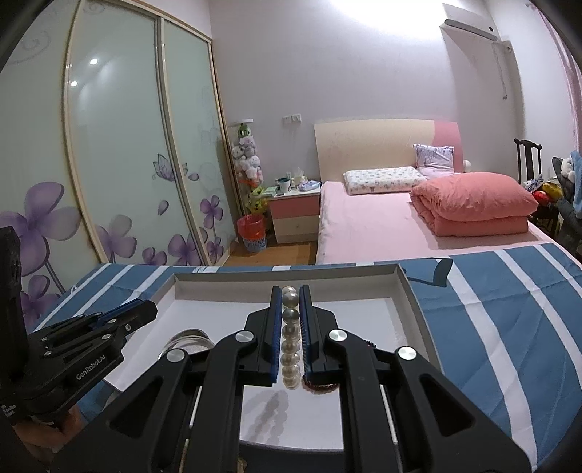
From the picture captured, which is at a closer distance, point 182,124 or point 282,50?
point 182,124

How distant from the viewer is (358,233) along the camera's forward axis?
1111 millimetres

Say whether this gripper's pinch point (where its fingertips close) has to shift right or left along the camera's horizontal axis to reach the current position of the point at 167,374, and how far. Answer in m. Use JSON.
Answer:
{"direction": "left", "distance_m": 0.039}

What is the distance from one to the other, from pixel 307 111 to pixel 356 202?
3.472 feet

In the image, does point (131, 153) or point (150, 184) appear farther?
point (150, 184)

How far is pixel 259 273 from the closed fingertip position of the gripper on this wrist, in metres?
0.17

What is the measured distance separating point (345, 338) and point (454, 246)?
1.06 m

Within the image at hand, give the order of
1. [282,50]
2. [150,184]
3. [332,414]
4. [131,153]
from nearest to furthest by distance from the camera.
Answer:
[332,414], [131,153], [150,184], [282,50]

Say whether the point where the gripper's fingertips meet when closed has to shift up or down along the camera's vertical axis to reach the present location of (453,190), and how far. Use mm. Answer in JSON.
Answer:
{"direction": "up", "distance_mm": 255}

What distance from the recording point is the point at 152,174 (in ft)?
3.85

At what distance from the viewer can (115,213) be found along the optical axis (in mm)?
895

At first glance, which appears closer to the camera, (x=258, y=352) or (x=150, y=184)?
(x=258, y=352)

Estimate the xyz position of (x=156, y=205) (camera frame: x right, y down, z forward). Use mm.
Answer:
(-835, -192, 1216)

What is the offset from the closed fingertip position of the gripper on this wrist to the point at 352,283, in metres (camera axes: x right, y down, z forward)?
(0.076, 0.023, 0.142)

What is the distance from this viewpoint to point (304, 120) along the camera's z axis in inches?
75.71

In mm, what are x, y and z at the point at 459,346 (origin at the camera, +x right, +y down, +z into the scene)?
(171, 111, 159)

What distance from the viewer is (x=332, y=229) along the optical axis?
1.20m

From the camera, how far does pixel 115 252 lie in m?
0.88

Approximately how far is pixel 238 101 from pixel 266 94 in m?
0.30

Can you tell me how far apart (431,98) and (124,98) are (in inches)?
99.06

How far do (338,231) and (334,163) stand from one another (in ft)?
3.48

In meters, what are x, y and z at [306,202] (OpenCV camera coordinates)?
(0.133, -0.283, 1.894)

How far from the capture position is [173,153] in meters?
1.33

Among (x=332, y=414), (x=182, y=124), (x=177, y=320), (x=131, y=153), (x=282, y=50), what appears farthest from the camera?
(x=282, y=50)

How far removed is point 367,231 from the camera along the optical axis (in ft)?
3.64

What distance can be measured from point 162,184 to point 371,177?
1540 mm

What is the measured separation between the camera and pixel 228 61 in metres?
1.73
